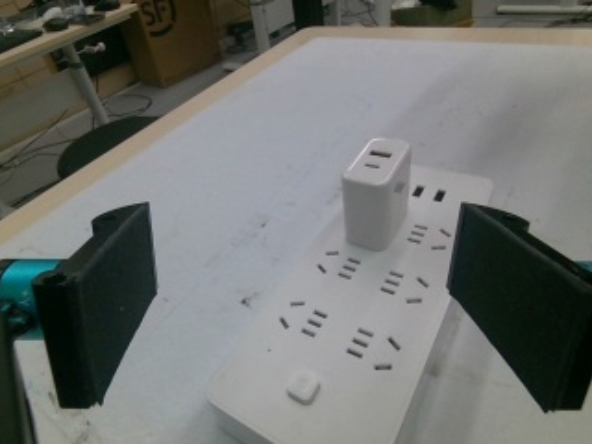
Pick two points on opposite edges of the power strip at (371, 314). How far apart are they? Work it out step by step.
Actual size: about 8.7 cm
Edge pixels: (299, 263), (432, 358)
Size in pixels = sqrt((432 - 299)^2 + (358 - 263)^2) = 163 px
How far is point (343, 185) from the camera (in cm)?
22.3
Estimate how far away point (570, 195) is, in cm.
28.8
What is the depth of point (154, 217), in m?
0.355
